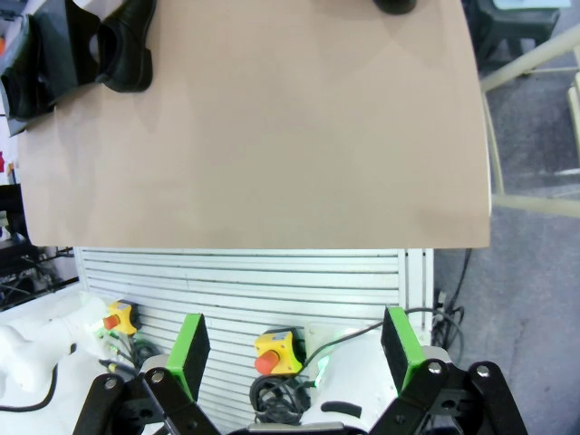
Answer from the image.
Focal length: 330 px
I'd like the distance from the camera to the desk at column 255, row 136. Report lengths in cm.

45.1 centimeters.

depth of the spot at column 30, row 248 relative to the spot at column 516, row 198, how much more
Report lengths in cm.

151.3 centimeters.

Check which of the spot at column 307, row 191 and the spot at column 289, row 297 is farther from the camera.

The spot at column 289, row 297.

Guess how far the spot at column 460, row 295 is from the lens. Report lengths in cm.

118.0 centimeters.

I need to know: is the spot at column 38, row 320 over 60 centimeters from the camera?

Yep.

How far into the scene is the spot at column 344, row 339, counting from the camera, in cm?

56.8 centimeters.

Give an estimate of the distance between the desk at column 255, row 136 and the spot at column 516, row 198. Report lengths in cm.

81.0 centimeters.

